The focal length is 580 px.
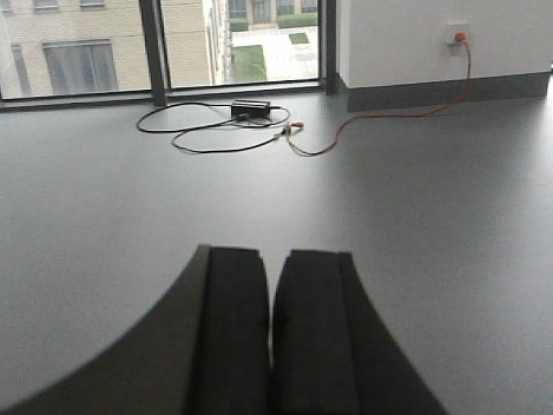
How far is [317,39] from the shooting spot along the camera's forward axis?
119.79 inches

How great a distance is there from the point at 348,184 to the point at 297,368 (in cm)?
195.5

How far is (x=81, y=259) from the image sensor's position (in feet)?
5.67

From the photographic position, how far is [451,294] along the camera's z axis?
151.9 cm

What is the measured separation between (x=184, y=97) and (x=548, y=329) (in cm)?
204.8

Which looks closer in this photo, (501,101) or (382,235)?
(382,235)

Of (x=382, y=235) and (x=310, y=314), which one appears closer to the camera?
(x=310, y=314)

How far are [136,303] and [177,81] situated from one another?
182.7 centimetres

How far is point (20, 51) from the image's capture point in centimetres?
294.0

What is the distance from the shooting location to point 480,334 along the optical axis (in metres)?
1.40

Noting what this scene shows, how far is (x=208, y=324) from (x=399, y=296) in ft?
4.81

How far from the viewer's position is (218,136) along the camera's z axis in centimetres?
245.6

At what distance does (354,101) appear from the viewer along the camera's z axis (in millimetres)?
2677

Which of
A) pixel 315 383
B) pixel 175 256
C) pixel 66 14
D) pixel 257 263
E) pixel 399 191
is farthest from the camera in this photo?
pixel 66 14

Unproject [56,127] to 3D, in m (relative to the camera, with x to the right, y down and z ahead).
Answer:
(-1.008, -0.365, 2.649)

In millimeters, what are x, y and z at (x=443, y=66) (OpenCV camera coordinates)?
(780, -654, 2693)

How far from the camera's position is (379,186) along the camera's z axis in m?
2.01

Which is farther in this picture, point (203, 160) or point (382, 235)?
point (203, 160)

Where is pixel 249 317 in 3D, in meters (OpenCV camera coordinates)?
(-0.005, 0.020, 0.109)

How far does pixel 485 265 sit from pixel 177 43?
2079 millimetres

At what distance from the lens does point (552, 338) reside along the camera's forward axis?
1375 mm

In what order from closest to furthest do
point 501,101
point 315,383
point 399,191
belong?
1. point 315,383
2. point 399,191
3. point 501,101

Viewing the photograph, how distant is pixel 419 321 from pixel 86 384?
1.43 m
